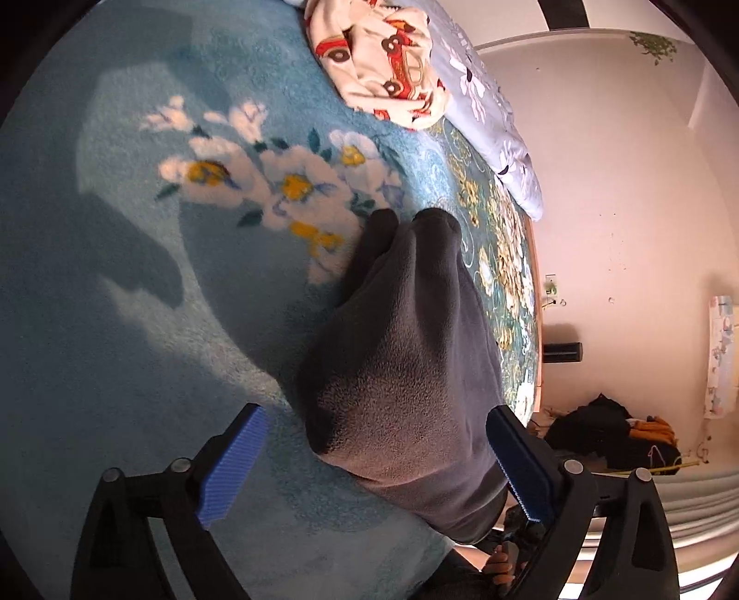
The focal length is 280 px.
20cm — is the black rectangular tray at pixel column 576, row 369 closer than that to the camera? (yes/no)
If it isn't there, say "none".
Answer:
none
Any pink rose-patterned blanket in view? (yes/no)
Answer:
no
i need the depth for the quilt at pixel column 490, row 116
Use a full sentence. If it isn't there, say "none".
Answer:
Relative to the camera, the quilt at pixel column 490, row 116 sits at a depth of 48.0cm.
